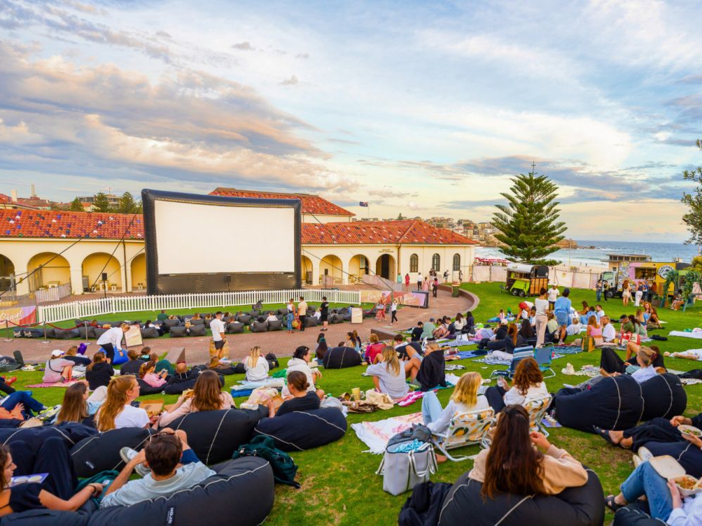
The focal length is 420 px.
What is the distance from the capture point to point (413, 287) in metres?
29.0

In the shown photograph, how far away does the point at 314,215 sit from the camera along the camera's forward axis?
37.3 metres

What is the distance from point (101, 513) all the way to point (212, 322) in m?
9.14

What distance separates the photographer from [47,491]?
10.5 ft

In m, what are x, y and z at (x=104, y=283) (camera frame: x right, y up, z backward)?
(-14.72, -1.24, -25.70)

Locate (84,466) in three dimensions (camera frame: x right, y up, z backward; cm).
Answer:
(-257, -197, -415)

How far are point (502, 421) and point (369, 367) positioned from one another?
14.3ft

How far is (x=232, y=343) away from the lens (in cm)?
1413

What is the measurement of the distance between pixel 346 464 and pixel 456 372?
4.40 meters

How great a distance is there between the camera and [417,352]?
27.5 feet

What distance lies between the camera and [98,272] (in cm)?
2692

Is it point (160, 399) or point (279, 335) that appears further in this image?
point (279, 335)

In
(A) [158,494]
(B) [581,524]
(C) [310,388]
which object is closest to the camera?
(B) [581,524]

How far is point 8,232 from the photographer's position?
23.8m

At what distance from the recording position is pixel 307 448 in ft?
16.7

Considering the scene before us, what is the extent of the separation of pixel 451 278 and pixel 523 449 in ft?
103

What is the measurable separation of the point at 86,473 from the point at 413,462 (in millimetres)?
3179

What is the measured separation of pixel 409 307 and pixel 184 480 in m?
18.8

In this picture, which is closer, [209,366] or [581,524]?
[581,524]

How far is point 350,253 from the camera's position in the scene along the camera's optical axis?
31.5m

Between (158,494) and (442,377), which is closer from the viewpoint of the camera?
(158,494)

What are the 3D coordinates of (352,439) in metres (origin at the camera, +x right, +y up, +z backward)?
(0.02, -2.25, -5.35)

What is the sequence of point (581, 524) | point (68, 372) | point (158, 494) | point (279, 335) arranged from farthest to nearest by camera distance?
point (279, 335)
point (68, 372)
point (158, 494)
point (581, 524)
